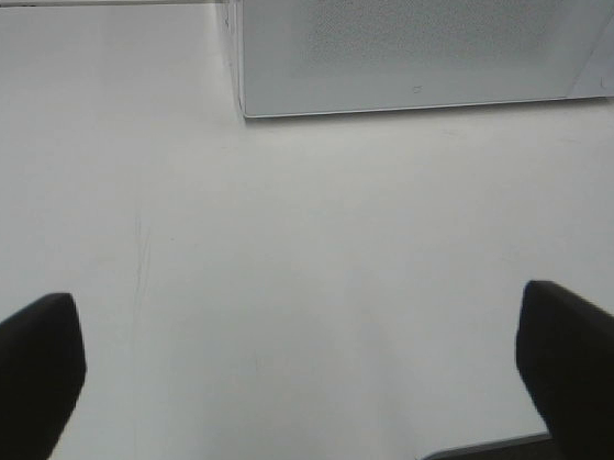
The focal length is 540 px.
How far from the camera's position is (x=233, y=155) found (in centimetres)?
51.2

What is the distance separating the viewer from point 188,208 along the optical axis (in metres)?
0.471

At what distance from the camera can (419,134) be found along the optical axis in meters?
0.545

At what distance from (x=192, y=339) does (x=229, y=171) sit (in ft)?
0.550

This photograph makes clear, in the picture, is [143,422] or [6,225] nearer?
[143,422]

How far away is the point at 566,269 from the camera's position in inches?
17.87

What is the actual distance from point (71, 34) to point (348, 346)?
482 mm

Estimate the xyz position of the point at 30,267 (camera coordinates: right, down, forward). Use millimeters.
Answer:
(-214, 28, 425)

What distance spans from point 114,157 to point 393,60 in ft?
0.896

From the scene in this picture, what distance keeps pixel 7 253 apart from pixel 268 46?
0.269m

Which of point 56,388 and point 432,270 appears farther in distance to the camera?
point 432,270

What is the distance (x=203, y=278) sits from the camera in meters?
0.428

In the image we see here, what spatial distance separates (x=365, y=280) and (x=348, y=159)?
135 millimetres

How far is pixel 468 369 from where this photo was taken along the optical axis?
39.7 centimetres

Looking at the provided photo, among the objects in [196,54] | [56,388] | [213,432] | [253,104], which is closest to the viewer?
[56,388]

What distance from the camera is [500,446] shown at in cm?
36.8

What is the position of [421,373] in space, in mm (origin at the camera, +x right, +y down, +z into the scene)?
(81, 101, 393)

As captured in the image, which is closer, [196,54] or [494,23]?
[494,23]

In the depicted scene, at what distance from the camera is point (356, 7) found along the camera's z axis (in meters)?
0.440

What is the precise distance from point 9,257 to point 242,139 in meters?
0.223

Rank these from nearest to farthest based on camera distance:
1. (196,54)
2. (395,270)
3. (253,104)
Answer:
1. (395,270)
2. (253,104)
3. (196,54)

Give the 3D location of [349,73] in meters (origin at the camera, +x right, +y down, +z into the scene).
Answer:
(0.040, -0.145, 0.493)

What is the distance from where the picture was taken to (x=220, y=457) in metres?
0.351
